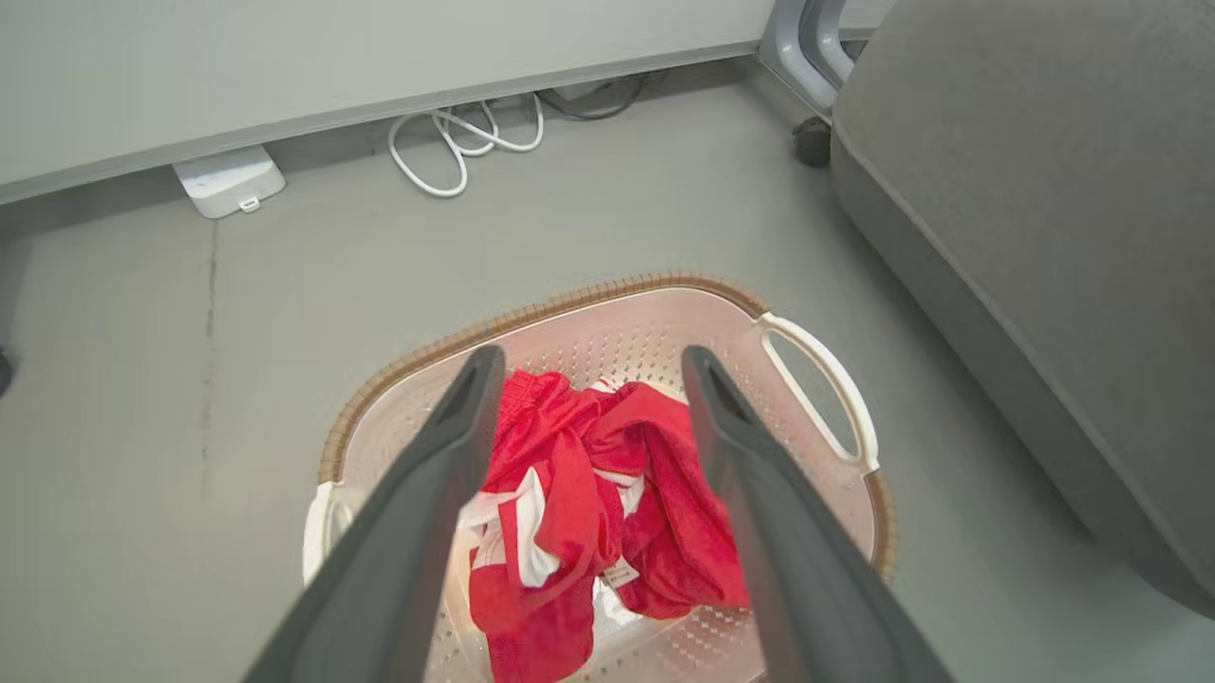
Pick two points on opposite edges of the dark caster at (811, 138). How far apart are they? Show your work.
True size ≈ 6.3 cm
Edge pixels: (811, 118), (811, 166)
Size in the image = 166 - 118 = 48 px
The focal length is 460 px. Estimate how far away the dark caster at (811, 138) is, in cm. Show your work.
Depth = focal length · true size / size in the image = 460 · 6.3 / 48 = 60.4 cm
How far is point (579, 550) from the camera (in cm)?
25.3
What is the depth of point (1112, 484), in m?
0.322
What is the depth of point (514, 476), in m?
0.283
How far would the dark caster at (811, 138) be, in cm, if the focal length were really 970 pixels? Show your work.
Depth = focal length · true size / size in the image = 970 · 6.3 / 48 = 127.3 cm
